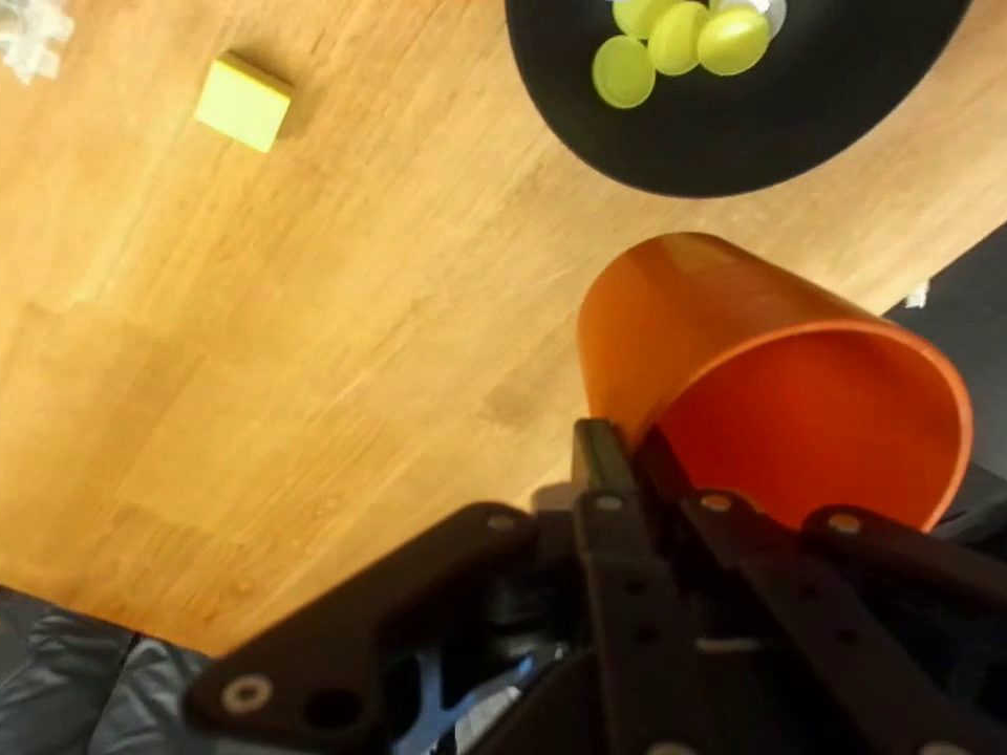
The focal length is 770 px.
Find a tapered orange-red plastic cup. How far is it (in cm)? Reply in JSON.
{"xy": [804, 402], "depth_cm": 20.7}
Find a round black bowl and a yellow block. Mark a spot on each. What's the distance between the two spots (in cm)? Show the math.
Round black bowl: at (720, 137), depth ≈ 33.9 cm
Yellow block: at (244, 95), depth ≈ 33.4 cm
Gap across the image ≈ 20.8 cm
Depth gap = 33.9 - 33.4 = 0.5 cm
Total distance = sqrt(gap across the image^2 + depth gap^2) = sqrt(20.8^2 + 0.5^2) = 20.8 cm
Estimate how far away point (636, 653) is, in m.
0.085
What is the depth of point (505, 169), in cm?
38.7
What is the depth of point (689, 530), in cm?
12.2
